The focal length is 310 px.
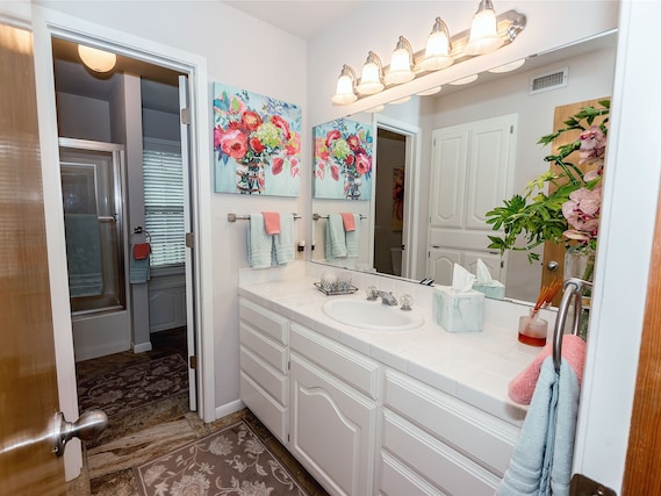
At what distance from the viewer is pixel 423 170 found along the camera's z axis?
166 cm

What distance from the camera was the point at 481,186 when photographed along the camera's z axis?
1423mm

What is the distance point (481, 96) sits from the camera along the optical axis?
140cm

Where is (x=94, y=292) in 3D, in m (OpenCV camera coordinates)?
(-2.25, 0.42, 2.89)

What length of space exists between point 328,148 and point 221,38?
0.89 m

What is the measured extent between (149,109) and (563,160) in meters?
3.92

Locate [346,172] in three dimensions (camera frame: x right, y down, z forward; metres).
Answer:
(0.10, -0.50, 2.11)

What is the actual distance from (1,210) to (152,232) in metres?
3.51

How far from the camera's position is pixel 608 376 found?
0.39 metres

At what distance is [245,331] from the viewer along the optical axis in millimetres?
1937

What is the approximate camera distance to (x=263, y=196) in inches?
81.8

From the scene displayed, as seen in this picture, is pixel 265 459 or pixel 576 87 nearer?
pixel 576 87

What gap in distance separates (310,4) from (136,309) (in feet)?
9.16

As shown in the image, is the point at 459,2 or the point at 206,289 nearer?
the point at 459,2

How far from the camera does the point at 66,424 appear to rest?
0.55m

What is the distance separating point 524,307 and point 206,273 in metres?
1.63

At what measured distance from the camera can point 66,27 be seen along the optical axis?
1.33 metres

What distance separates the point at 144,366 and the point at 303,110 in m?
2.44

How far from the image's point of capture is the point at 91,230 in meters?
2.84

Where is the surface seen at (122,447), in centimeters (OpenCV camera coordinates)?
(-116, 112, 170)

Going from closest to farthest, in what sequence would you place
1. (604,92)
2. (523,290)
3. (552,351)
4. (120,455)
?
(552,351)
(604,92)
(523,290)
(120,455)

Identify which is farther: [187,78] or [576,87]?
[187,78]

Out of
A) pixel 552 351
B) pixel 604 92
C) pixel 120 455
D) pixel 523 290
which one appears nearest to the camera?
pixel 552 351
